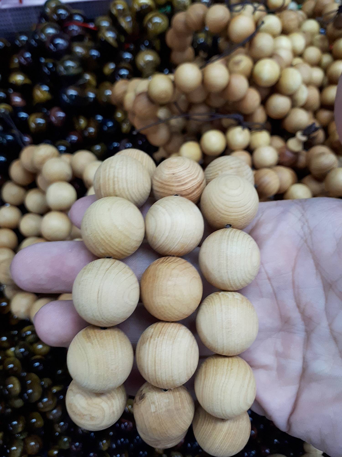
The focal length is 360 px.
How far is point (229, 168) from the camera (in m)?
0.133
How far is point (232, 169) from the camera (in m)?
0.133
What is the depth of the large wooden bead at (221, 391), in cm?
12.0
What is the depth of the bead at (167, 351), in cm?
11.2
